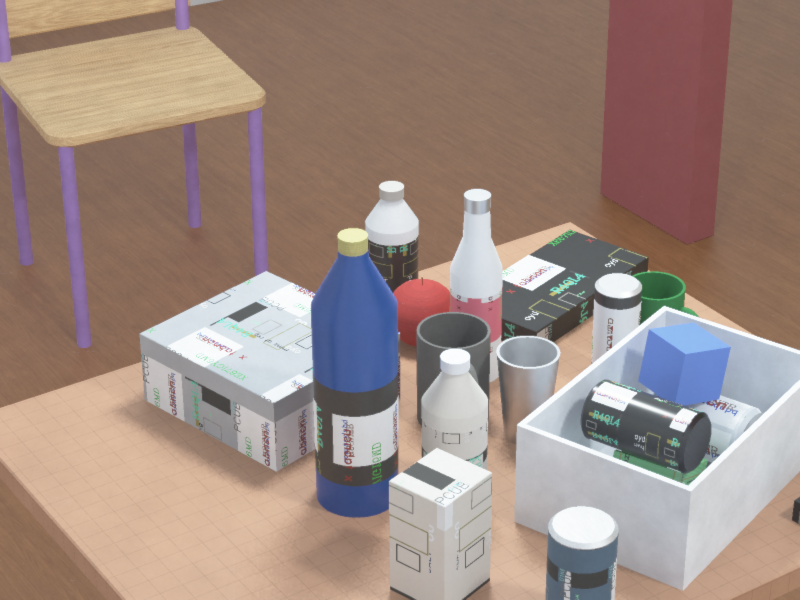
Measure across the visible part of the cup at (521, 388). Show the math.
Physical size ≈ 6.0 cm
Edges: (500, 391), (554, 386)
Apparent size = √((554 - 500)² + (391 - 386)²) = 54 px
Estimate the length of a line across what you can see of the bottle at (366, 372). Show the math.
Physical size ≈ 8.5 cm
Edges: (313, 373), (397, 372)
Apparent size = √((397 - 313)² + (373 - 372)²) = 84 px
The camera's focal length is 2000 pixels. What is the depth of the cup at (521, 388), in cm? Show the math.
Depth = focal length × physical size / apparent size = 2000 × 6.0 / 54 = 222.2 cm
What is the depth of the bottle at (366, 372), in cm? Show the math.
Depth = focal length × physical size / apparent size = 2000 × 8.5 / 84 = 202.4 cm
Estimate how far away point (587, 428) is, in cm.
207.9
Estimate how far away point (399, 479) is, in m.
1.930
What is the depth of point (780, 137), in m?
4.759
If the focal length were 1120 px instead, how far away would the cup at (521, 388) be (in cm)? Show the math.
Depth = focal length × physical size / apparent size = 1120 × 6.0 / 54 = 124.4 cm
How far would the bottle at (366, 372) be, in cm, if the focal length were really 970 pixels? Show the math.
Depth = focal length × physical size / apparent size = 970 × 8.5 / 84 = 98.2 cm
